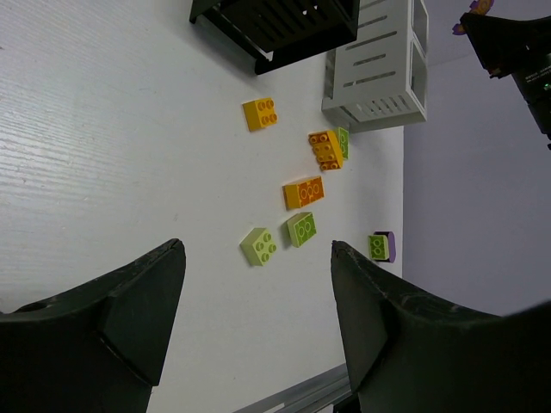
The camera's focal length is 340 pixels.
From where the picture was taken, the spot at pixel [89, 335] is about 2.8 inches away.
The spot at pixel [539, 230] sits 27.5 inches from the camera.
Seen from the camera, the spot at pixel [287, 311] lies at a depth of 17.6 inches.
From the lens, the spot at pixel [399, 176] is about 32.0 inches away.
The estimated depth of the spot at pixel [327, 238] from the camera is 21.0 inches.
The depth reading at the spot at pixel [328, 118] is 21.5 inches.
